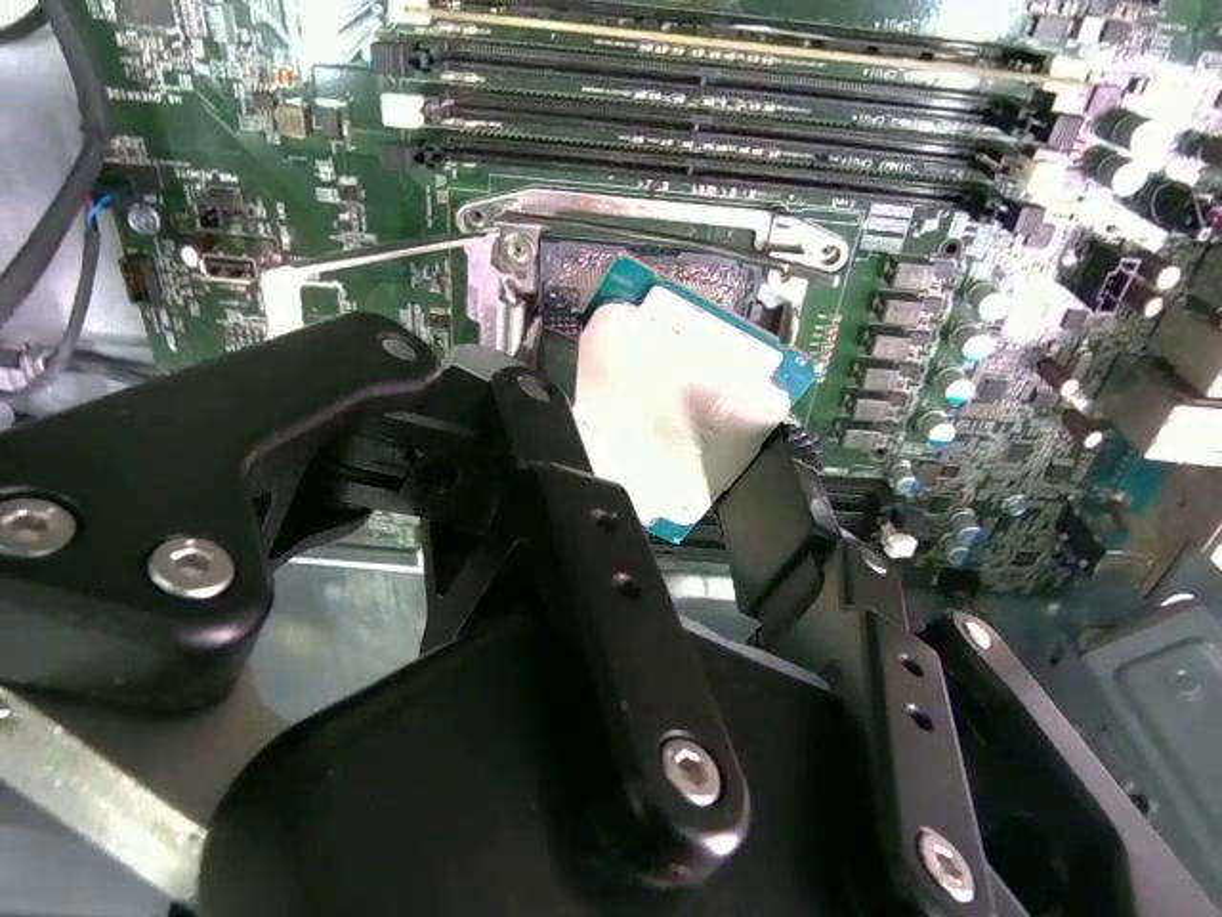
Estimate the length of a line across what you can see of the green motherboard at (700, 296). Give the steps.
True span ≈ 28.9 cm
Endpoints: (130, 296), (1207, 296)
Span in the image = 1207 - 130 = 1077 px
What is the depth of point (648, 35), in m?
0.170
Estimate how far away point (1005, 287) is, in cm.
20.5
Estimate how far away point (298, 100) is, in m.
0.181
